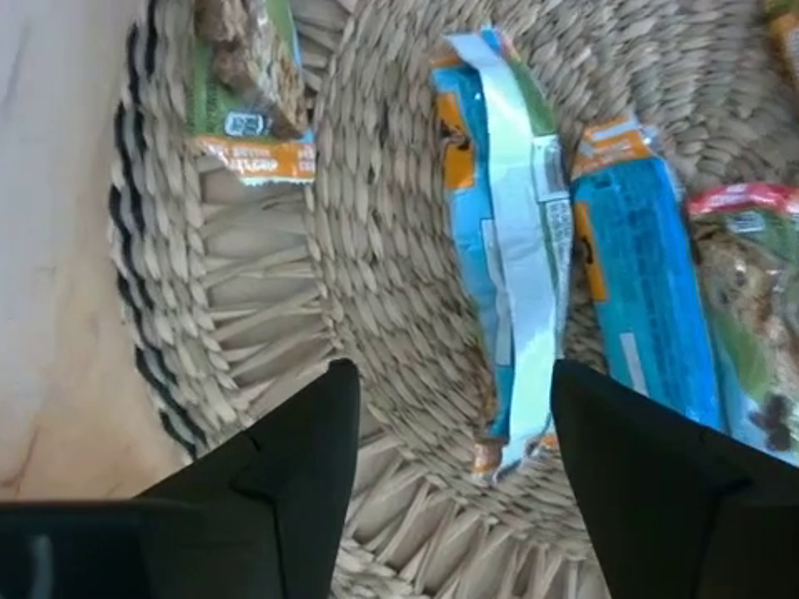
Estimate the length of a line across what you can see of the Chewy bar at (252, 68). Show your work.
Physical span ≈ 2.4 cm
Edges: (215, 74), (298, 62)
Span in pixels = √((298 - 215)² + (74 - 62)²) = 84 px
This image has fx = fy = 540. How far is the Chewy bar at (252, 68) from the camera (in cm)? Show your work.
Distance = focal length · physical span / span in pixels = 540 · 2.4 / 84 = 15.4 cm
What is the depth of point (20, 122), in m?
0.177
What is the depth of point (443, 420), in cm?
18.1
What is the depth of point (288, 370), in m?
0.180
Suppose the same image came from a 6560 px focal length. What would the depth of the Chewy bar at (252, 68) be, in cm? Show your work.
Distance = focal length · physical span / span in pixels = 6560 · 2.4 / 84 = 187.4 cm
